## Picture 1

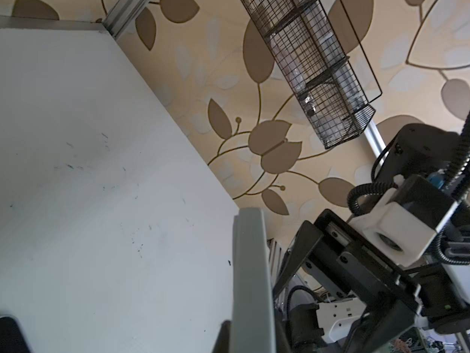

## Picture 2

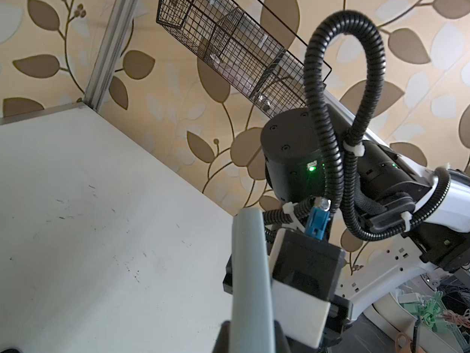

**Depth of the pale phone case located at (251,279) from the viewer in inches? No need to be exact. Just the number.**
3

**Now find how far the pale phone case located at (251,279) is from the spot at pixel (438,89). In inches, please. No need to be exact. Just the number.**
29

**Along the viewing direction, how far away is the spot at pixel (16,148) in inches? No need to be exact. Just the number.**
20

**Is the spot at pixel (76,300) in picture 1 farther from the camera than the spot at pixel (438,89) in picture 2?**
No

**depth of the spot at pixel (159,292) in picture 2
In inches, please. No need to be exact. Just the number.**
18

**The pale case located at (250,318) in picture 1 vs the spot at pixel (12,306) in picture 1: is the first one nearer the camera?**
Yes

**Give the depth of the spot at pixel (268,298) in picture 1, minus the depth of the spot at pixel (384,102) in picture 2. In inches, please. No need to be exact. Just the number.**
-22

